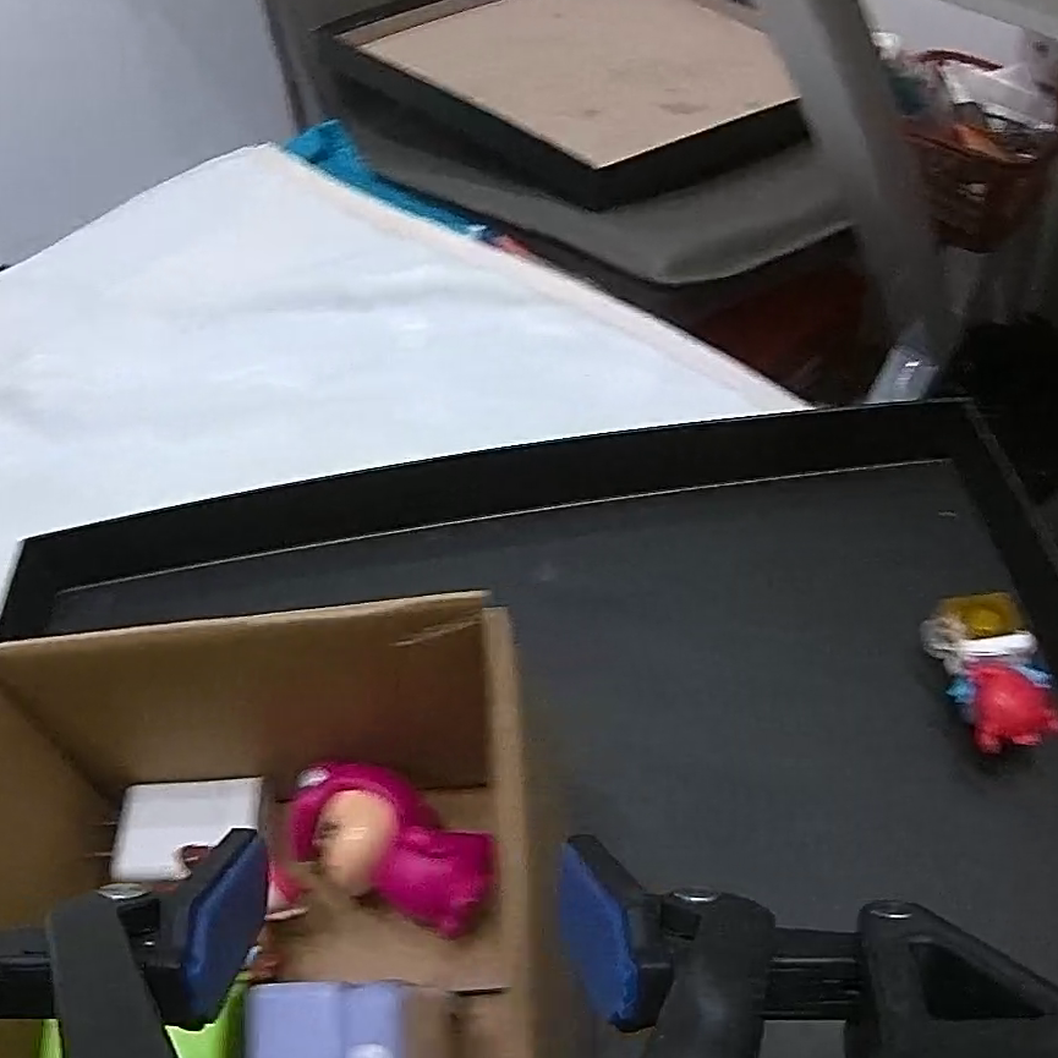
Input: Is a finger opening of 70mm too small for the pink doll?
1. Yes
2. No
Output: 2.
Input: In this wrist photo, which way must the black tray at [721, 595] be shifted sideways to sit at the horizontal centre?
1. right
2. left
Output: 2.
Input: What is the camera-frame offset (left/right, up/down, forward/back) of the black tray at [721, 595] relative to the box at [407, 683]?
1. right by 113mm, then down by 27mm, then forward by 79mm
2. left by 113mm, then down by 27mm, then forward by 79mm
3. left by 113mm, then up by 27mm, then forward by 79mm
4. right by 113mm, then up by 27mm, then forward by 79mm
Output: 4.
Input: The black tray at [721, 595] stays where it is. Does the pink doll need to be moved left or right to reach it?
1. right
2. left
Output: 1.
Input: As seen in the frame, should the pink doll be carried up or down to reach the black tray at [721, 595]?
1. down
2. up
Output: 2.
